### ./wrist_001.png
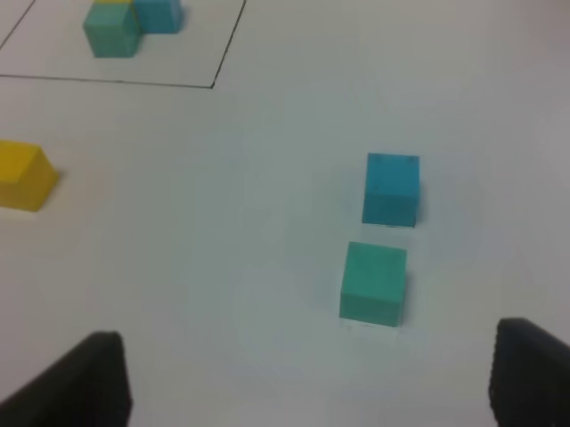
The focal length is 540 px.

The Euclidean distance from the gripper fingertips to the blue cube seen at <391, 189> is 29.6 centimetres.
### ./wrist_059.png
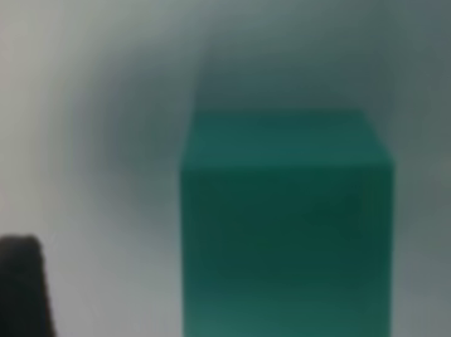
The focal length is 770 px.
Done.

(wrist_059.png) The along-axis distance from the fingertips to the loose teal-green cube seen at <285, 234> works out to 1.7 centimetres.
